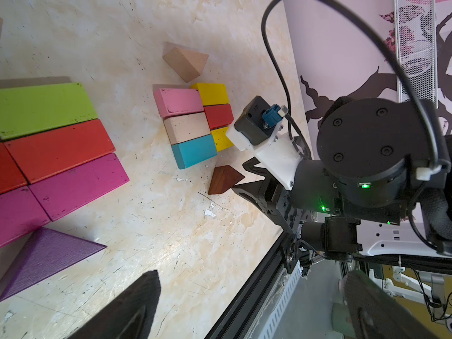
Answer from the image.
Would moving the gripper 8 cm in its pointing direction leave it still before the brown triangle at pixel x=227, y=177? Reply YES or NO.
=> YES
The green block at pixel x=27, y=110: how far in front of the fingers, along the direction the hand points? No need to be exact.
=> around 8 cm
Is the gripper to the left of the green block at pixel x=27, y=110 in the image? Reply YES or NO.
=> NO
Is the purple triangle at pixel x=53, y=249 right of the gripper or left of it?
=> left
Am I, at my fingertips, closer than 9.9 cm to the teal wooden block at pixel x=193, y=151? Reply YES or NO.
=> NO
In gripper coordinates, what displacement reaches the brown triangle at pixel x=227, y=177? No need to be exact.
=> left 3 cm, down 5 cm, forward 19 cm
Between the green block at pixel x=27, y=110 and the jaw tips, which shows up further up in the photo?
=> the green block at pixel x=27, y=110
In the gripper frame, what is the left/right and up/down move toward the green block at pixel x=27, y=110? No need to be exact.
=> left 16 cm, up 6 cm
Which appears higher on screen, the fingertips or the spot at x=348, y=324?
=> the fingertips
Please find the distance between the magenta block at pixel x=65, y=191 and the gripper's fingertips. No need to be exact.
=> around 16 cm
